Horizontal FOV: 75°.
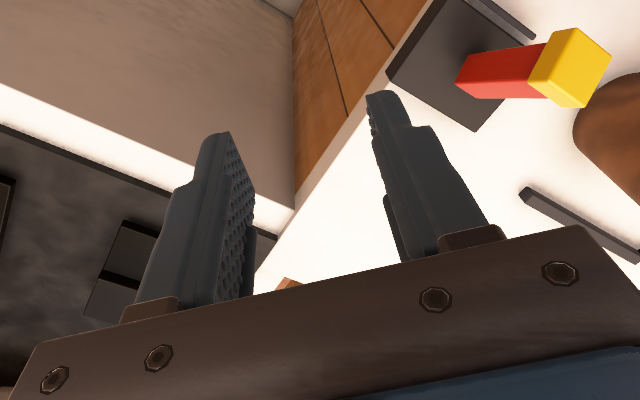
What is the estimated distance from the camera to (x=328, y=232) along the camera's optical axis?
47.7 centimetres

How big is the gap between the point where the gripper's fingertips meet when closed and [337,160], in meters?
0.27

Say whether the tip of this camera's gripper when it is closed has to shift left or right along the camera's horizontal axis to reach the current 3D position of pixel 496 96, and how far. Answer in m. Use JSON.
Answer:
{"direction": "right", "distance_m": 0.137}

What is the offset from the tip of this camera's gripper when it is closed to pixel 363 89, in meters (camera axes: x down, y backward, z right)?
(-0.094, -0.277, 0.050)

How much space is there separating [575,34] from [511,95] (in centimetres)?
6.5

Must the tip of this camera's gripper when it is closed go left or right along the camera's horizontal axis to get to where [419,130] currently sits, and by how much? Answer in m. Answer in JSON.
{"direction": "right", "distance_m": 0.032}

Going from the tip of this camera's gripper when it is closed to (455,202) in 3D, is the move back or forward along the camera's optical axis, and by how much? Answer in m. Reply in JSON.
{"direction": "back", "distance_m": 0.063}

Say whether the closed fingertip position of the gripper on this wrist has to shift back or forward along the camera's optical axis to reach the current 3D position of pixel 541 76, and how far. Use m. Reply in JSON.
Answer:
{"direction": "forward", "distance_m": 0.089}

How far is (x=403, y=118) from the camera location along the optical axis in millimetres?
123

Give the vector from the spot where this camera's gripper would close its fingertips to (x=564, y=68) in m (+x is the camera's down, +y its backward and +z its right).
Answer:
(-0.055, -0.084, 0.143)

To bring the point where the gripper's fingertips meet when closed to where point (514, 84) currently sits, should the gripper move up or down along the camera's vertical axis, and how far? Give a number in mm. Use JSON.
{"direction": "up", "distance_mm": 56}

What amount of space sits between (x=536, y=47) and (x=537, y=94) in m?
0.03

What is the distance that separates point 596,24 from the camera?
358 mm

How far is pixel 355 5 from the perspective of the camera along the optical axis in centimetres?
60.0

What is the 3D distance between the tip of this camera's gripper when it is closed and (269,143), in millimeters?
413

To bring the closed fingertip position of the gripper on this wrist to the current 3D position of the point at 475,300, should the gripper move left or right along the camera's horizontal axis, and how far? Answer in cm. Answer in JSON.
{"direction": "right", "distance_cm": 2.7}

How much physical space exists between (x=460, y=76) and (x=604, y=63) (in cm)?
10.2

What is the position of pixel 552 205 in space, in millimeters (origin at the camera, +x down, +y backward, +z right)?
(6, -451, 251)

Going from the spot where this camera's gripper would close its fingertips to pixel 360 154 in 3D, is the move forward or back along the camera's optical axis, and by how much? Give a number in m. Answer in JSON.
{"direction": "forward", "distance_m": 0.267}

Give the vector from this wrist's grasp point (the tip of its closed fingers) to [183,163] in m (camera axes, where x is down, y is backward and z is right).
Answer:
(-0.018, -0.273, -0.134)
